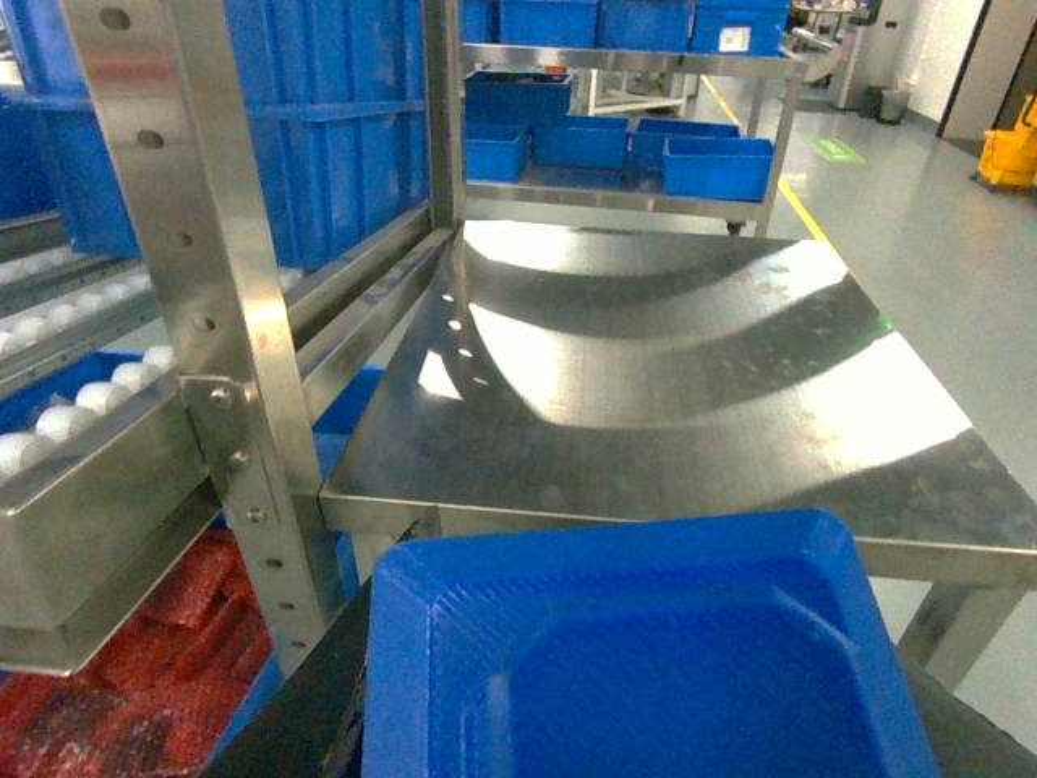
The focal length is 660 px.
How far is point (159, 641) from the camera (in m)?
0.805
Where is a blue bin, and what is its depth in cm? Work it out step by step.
Position in the image: (757, 655)
Endpoints: (370, 644), (890, 644)
Span in pixels = 890 − 370 = 520 px
Physical span ≈ 4.9 cm
Depth = focal length × physical span / span in pixels = 660 × 4.9 / 520 = 6.2 cm
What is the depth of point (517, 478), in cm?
49.9
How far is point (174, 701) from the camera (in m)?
0.711
